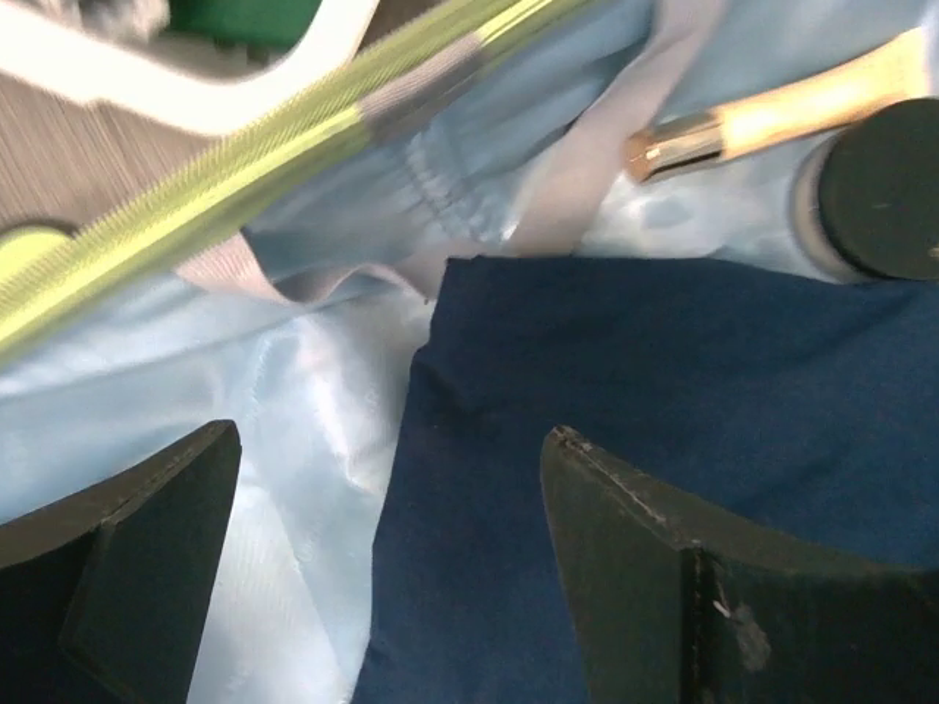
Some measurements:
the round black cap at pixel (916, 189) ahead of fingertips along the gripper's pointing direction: 10cm.
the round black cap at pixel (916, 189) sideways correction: 18cm to the right.
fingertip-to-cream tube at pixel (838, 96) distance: 21cm.
